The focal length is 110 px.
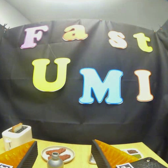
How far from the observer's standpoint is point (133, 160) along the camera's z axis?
2.89 inches

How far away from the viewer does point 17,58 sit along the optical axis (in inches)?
35.08

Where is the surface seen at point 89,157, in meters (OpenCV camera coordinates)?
(0.050, 0.455, 0.466)

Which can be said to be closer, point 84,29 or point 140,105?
point 140,105

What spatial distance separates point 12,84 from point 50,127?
0.559m

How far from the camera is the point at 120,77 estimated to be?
0.776 m

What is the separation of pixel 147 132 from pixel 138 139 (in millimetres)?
100

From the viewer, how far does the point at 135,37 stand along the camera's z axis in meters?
0.901

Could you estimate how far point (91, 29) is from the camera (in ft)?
3.083

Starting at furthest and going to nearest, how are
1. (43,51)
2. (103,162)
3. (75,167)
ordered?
(43,51), (75,167), (103,162)

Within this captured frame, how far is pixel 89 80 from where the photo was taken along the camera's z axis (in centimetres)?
78.4

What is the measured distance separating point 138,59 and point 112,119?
0.593m

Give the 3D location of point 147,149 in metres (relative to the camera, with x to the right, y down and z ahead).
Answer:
(0.481, 0.484, 0.536)

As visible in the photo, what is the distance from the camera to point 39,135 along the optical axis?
72.6cm

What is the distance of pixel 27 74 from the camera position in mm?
839

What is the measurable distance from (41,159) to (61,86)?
23.11 inches

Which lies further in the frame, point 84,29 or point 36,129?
point 84,29

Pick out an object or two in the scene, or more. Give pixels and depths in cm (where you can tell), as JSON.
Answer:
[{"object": "small tray", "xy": [132, 152], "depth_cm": 49.3}, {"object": "toaster", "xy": [16, 136], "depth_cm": 43.2}, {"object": "plate", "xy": [58, 154]}]
